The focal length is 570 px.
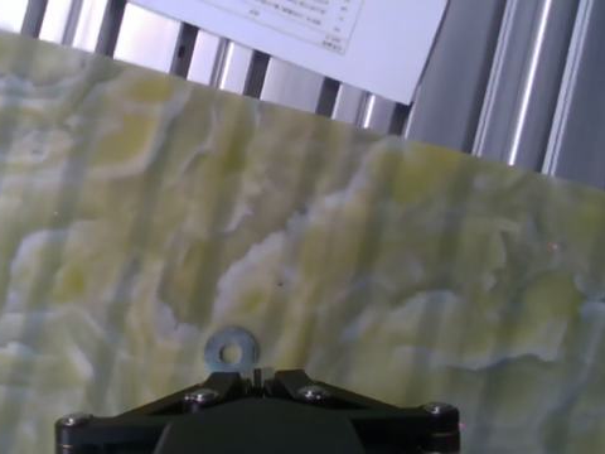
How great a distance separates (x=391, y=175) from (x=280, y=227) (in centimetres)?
6.5

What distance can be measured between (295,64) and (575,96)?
0.15 meters

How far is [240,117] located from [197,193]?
4.6cm

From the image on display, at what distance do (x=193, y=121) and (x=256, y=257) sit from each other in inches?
3.09

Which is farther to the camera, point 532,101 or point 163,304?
point 532,101

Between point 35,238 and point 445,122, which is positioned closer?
point 35,238

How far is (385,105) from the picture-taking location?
306 millimetres

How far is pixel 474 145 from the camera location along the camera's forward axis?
1.017 feet

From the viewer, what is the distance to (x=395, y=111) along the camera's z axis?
1.004 feet

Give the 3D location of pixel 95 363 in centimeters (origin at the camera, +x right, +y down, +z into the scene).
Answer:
(-10.6, 7.0, 28.8)

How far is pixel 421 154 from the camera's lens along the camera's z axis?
1.001ft

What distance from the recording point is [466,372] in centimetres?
30.5

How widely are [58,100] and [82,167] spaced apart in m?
0.04

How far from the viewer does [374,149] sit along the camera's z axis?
0.30 meters

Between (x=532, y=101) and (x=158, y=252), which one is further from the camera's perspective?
(x=532, y=101)

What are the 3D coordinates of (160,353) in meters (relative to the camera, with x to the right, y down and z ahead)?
(-0.073, 0.065, 0.291)

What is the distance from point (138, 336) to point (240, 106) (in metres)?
0.13

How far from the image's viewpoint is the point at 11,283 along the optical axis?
28.5cm

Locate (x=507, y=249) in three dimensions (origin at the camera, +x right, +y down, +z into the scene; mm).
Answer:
(108, 12, 308)

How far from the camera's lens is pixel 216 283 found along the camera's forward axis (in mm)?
294

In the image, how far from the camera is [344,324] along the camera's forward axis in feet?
0.98
